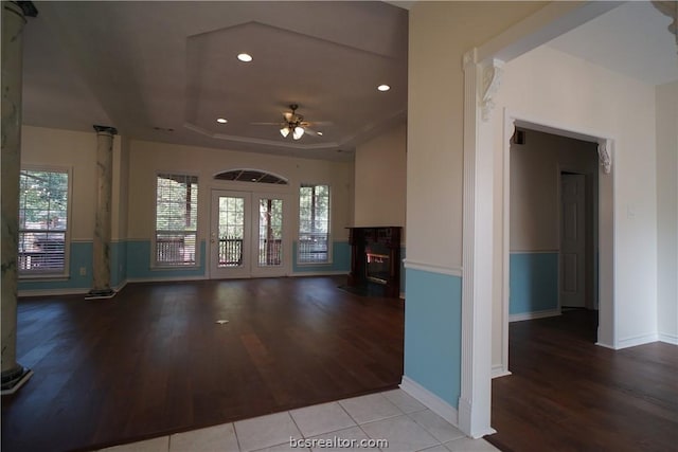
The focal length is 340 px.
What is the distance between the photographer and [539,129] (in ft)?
9.87

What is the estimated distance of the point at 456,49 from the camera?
2145 mm

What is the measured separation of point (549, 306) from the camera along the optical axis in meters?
4.59

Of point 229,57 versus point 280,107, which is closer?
point 229,57

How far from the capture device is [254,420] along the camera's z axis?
2.05 meters

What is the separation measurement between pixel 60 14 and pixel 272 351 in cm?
342

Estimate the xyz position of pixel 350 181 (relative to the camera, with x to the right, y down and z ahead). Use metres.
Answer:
(0.29, -1.16, 8.96)

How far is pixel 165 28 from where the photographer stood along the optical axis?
9.93 ft

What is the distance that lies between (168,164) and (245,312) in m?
4.18

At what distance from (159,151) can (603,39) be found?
23.9 feet

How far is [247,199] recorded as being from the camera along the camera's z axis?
795cm

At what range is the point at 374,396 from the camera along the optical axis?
2.38 metres

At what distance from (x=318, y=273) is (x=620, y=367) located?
6.40 meters

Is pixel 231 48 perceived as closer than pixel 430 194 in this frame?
No

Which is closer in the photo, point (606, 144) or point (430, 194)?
point (430, 194)

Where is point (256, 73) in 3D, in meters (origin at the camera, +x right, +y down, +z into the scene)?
(-0.96, -1.79, 4.03)

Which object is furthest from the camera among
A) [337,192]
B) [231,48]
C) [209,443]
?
[337,192]

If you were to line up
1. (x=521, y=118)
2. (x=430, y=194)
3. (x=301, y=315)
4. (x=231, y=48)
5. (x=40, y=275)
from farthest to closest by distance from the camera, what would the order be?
(x=40, y=275)
(x=301, y=315)
(x=231, y=48)
(x=521, y=118)
(x=430, y=194)

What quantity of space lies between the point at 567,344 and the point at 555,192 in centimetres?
209

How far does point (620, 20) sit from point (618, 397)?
2823mm

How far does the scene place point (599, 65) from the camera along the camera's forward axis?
11.1 feet

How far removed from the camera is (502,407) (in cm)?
228

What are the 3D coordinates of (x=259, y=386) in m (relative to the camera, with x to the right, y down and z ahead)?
(-0.58, 1.17, 2.50)
